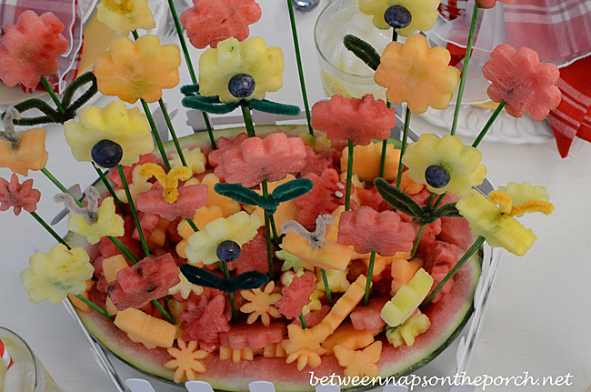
Q1. Of the pink watermelon flower near (x=263, y=160) and the green stem near (x=133, y=211), which has the smaller depth?
A1. the pink watermelon flower

Q2. Please estimate how far the pink watermelon flower near (x=263, y=160) lies from the watermelon chunk near (x=144, y=282). Roughly is fine.
A2. 14cm

Q3. How far away from the viewer does the watermelon chunk near (x=144, y=282) sit? Roughly is fine.
A3. 60cm

Q4. Is it more than 40cm from the camera to the cantaloupe chunk near (x=319, y=255)? Write 1 for yes and 0 for no.
A4. 1

Q5. Can you tell how far pixel (x=25, y=197) is from the camera? Roughly is fine.
A5. 60cm

